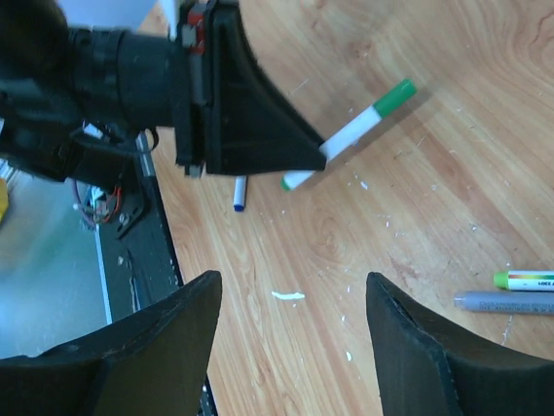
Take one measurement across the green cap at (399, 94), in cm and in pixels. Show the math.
True span ≈ 2.9 cm
Edge pixels: (378, 112), (413, 84)
Span in the image = √((413 − 378)² + (112 − 84)²) = 45 px
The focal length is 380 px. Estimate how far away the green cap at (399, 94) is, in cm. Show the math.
Depth = focal length × true span / span in the image = 380 × 2.9 / 45 = 24.5 cm
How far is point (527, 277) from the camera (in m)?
0.204
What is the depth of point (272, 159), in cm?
27.0
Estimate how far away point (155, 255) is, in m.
0.429
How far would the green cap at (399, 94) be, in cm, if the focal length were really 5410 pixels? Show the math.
Depth = focal length × true span / span in the image = 5410 × 2.9 / 45 = 348.6 cm
